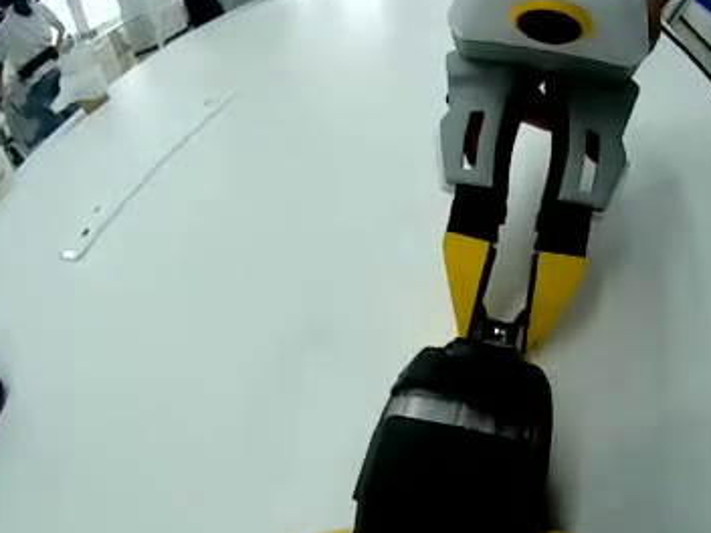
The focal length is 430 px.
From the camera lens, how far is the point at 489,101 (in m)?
0.17

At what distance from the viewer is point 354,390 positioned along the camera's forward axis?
7.92 inches

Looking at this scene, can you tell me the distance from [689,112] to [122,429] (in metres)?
0.57

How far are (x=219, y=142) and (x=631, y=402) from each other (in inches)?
17.00

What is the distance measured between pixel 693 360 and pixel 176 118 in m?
0.61

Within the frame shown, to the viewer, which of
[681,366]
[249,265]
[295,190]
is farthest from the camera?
[295,190]

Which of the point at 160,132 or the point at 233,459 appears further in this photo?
the point at 160,132

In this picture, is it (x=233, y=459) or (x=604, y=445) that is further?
(x=233, y=459)

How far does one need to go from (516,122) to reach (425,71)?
31.3 centimetres

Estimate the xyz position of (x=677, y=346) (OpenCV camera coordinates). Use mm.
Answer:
(167, 37, 174)

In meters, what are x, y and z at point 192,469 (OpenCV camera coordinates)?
(-0.089, 0.098, 0.191)

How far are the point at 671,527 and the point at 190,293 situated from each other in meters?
0.31

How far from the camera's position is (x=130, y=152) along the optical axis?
0.50 metres

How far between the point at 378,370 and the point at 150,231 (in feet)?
0.83

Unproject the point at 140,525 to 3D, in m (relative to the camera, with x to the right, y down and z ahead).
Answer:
(-0.123, 0.126, 0.175)

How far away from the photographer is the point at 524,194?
0.895 ft

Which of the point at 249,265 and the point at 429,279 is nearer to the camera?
the point at 429,279

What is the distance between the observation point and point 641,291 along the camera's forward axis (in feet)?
0.66

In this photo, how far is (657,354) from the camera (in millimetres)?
175

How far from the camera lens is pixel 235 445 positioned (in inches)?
7.70

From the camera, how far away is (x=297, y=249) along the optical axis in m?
0.28

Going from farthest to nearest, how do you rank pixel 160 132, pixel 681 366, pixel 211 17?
1. pixel 211 17
2. pixel 160 132
3. pixel 681 366

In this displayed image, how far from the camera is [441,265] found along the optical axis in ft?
0.80
